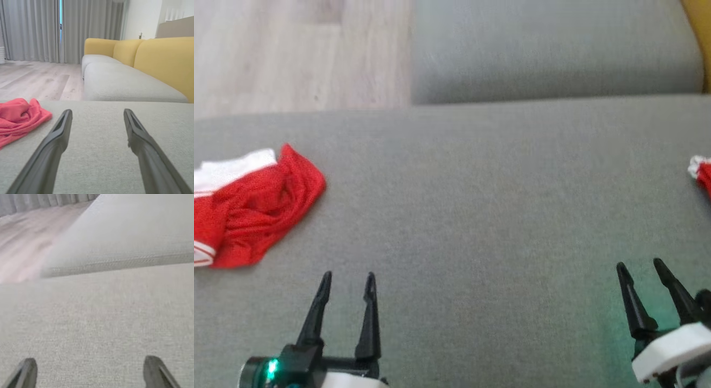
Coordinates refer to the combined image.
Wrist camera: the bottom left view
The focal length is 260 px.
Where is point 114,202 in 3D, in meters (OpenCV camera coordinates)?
(0.057, -0.293, 0.976)

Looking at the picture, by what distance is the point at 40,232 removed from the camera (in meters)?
2.60

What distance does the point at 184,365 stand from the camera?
0.20 meters

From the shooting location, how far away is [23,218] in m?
3.41

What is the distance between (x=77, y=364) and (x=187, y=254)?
412 millimetres

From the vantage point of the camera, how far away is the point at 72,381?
202mm

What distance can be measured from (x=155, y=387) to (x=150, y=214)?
71.1 cm

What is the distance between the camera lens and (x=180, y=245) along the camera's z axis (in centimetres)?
57.0

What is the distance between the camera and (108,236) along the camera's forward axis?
2.160ft

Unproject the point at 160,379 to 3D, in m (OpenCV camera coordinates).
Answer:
(0.023, 0.031, 0.090)

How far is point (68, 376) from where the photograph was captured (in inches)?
8.17

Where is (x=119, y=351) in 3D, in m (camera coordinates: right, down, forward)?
(0.019, 0.052, 0.226)

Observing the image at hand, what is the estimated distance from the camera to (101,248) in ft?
2.03

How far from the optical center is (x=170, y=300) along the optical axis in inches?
11.62
